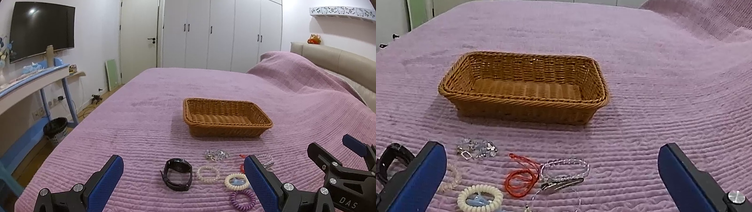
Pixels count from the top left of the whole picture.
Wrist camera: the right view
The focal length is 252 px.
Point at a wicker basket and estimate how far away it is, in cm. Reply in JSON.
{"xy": [525, 104], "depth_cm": 37.7}
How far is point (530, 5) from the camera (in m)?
1.473
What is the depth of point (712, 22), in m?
1.040
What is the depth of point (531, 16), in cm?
115.7
